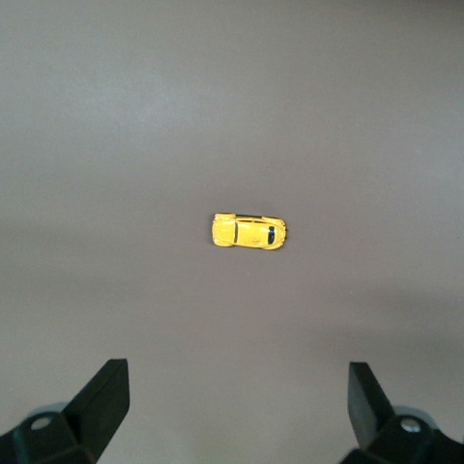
How far forward, along the gripper's axis, is the yellow beetle car from the tips of the jaws, in cm? Just the number.

36.5

sideways move needed to align with the yellow beetle car, in cm? Just the number. Positive means right.

+0.9

To center the gripper's aim on the yellow beetle car, which vertical direction in the camera picture?

up

